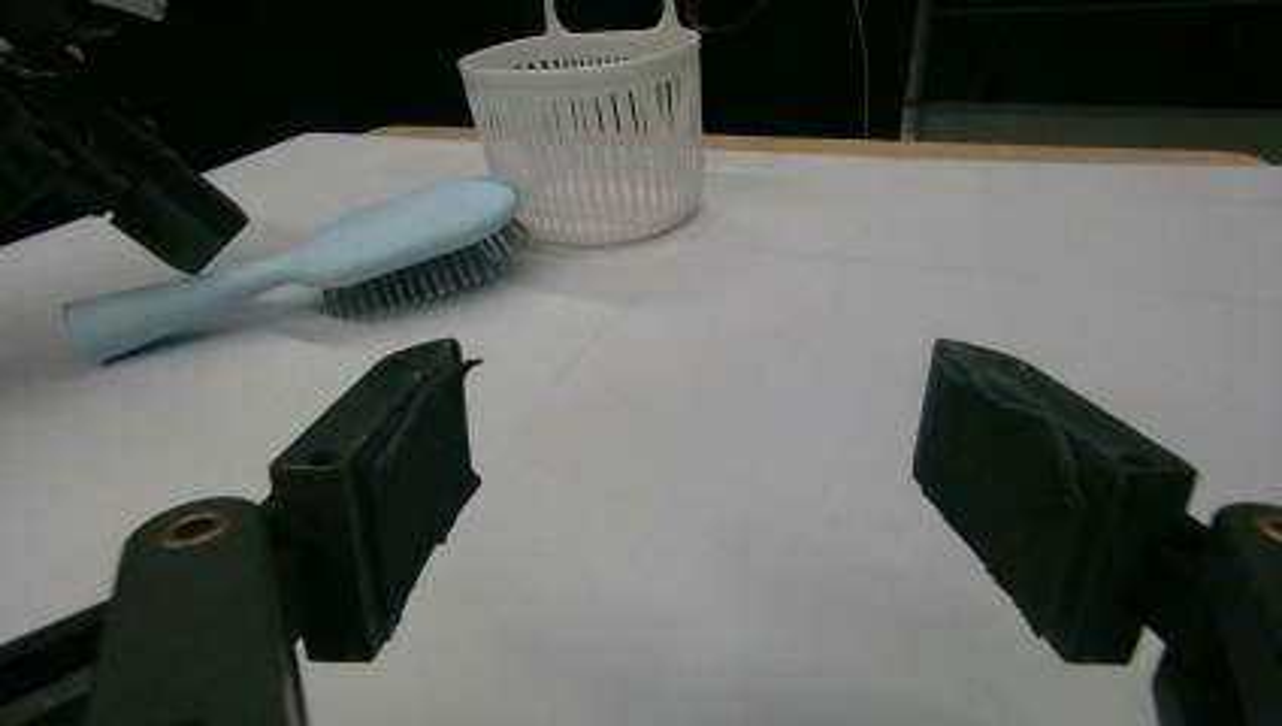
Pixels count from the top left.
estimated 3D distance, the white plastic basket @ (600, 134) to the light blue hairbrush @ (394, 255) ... 4 inches
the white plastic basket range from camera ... 13 inches
